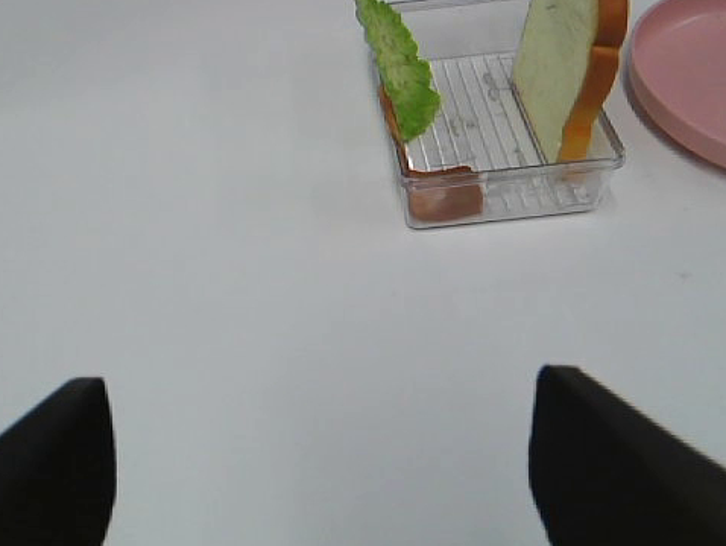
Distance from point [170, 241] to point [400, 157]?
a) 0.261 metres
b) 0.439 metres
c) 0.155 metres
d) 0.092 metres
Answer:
c
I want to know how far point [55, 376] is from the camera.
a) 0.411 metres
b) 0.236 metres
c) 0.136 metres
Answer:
a
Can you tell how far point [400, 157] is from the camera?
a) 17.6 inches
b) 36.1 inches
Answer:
a
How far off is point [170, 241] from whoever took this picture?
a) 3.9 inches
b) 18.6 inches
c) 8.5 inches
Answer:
b
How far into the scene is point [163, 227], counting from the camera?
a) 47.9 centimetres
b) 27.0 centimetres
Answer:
a
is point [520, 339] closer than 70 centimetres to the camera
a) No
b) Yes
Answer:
b
